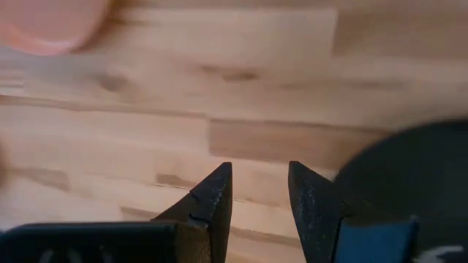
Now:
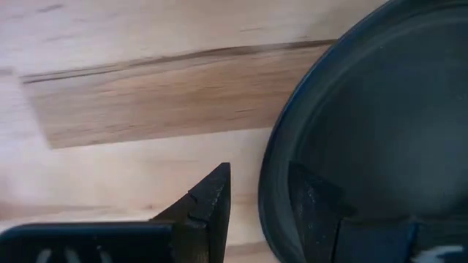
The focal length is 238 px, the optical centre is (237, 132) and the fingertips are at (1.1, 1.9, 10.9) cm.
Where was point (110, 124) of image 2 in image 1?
[240, 148]
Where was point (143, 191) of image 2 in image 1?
[249, 188]
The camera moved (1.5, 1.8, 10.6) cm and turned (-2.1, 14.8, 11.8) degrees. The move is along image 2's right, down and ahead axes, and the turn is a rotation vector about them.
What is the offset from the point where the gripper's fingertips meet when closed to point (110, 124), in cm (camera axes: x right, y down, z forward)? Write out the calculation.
In image 1: (240, 148)
Lens distortion: small
With the camera's turn undone = (240, 148) rotated by (2.1, -14.8, -11.8) degrees = (180, 145)
Shift in x = 180 - 110 = 70 px
Pixels from centre = 180 - 237 = -57 px
Depth = (focal length * move right - pixels from centre * move ahead) / shift = (238 * 1.5 - (-57) * 10.6) / 70 = (357 - (-604.2)) / 70 = 961.2 / 70 = 13.7 cm
Right of the camera = (x - centre x) * depth / focal length = (110 - 237) * 13.7 / 238 = -7.3 cm
Down from the camera = (y - centre y) * depth / focal length = (124 - 132) * 13.7 / 238 = -0.5 cm
Offset = (right, down, depth) - fingertips = (-7.3, -0.5, 13.7) - (1.1, 1.9, 10.9) = (-8.4, -2.4, 2.8) cm
Between the fingers? no
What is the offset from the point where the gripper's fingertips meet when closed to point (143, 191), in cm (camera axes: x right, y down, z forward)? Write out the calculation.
In image 1: (249, 188)
Lens distortion: small
With the camera's turn undone = (249, 188) rotated by (2.1, -14.8, -11.8) degrees = (198, 182)
Shift in x = 198 - 143 = 55 px
Pixels from centre = 198 - 237 = -39 px
Depth = (focal length * move right - pixels from centre * move ahead) / shift = (238 * 1.5 - (-39) * 10.6) / 55 = (357 - (-413.4)) / 55 = 770.4 / 55 = 14.0 cm
Right of the camera = (x - centre x) * depth / focal length = (143 - 237) * 14.0 / 238 = -5.5 cm
Down from the camera = (y - centre y) * depth / focal length = (191 - 132) * 14.0 / 238 = 3.5 cm
Offset = (right, down, depth) - fingertips = (-5.5, 3.5, 14.0) - (1.1, 1.9, 10.9) = (-6.6, 1.6, 3.1) cm
Between the fingers? no
